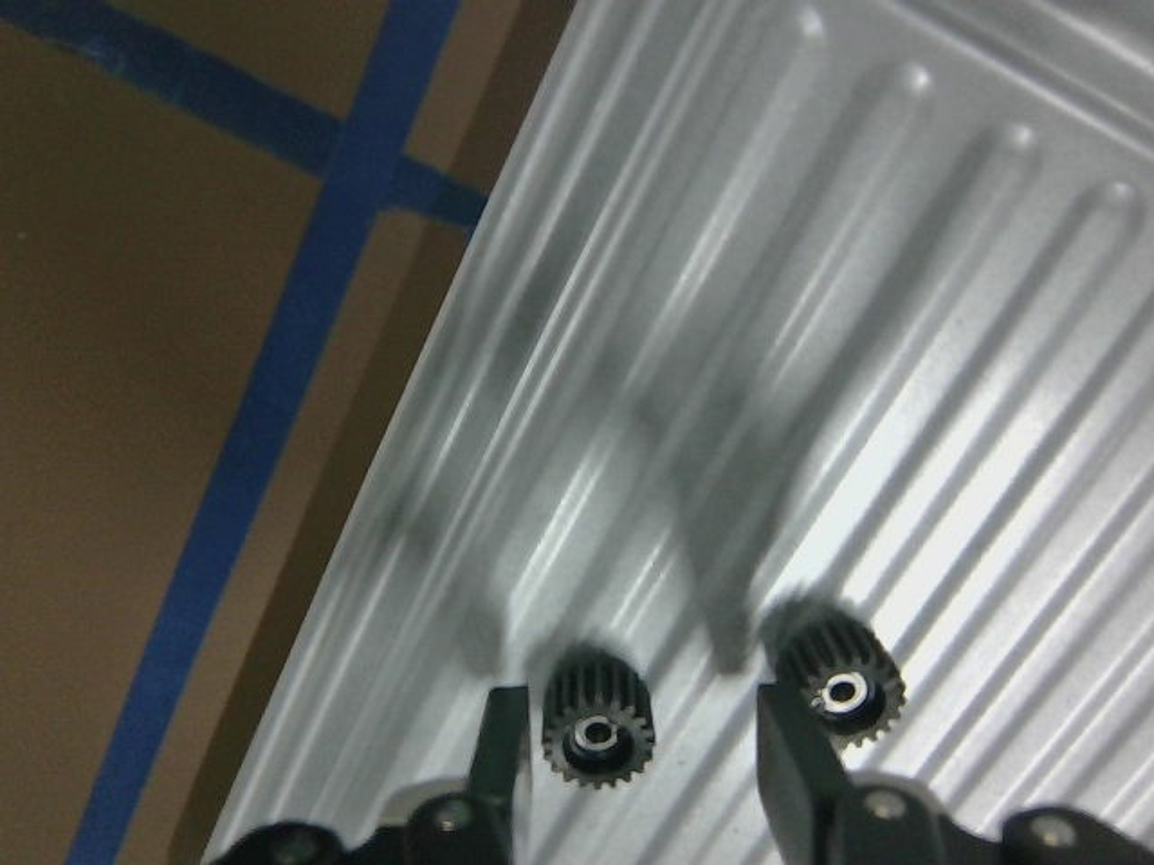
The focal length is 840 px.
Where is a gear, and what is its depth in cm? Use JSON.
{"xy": [599, 737], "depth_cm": 15.9}
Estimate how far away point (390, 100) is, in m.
0.133
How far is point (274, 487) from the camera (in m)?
0.154
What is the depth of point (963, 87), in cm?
13.0
